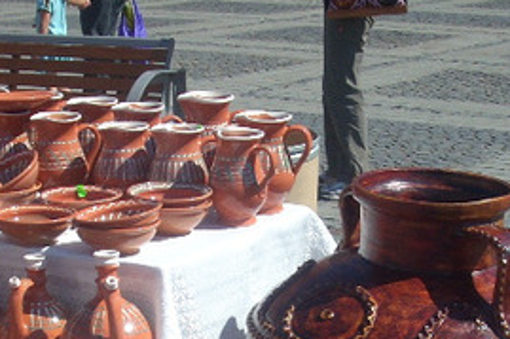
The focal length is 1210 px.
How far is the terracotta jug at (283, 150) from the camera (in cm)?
374.6
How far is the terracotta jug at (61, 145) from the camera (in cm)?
375.2
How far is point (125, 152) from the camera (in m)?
3.701
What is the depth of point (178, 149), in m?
3.619
